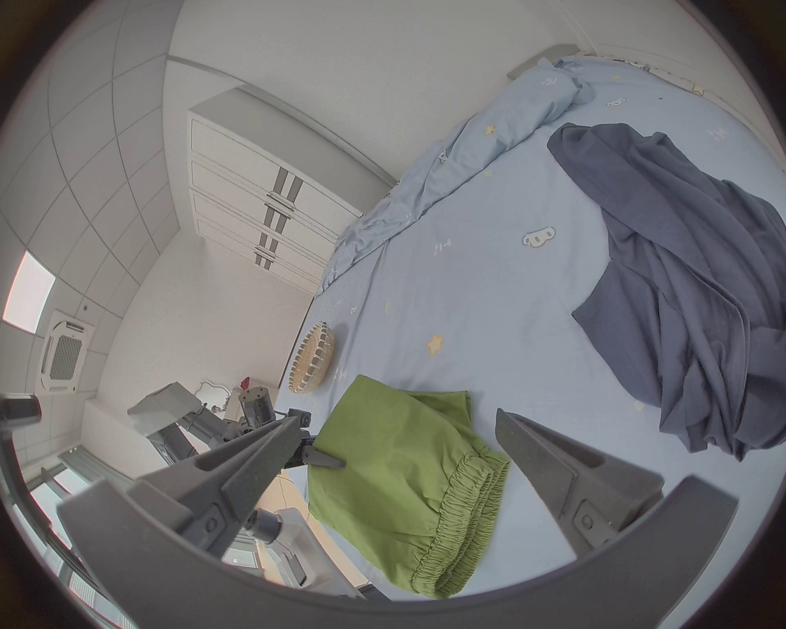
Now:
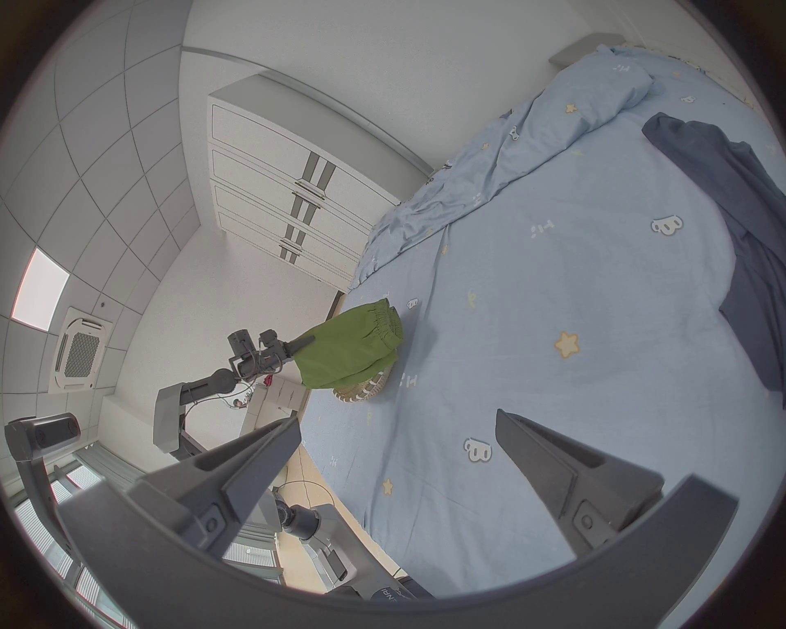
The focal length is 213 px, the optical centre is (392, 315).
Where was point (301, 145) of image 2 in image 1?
[271, 161]
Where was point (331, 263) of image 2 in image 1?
[303, 270]
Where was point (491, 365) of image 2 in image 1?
[388, 361]
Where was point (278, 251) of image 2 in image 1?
[253, 257]
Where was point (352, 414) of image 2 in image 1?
[303, 406]
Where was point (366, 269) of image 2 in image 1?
[327, 278]
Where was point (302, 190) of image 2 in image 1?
[273, 201]
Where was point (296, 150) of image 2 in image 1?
[267, 165]
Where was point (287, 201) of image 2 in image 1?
[260, 211]
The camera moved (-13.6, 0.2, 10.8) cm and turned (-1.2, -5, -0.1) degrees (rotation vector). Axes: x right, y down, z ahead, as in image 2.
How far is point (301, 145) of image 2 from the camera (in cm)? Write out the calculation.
In image 1: (271, 161)
Lens distortion: too large to triangulate
Estimated depth ≈ 101.4 cm
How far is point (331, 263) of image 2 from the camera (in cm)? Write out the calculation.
In image 1: (303, 270)
Lens distortion: small
With the camera's turn undone = (303, 270) rotated by (1.2, 5, 0.1) degrees = (324, 267)
Parallax in x = 324 − 331 = -7 px, too small to triangulate
Estimated depth ≈ 214.6 cm
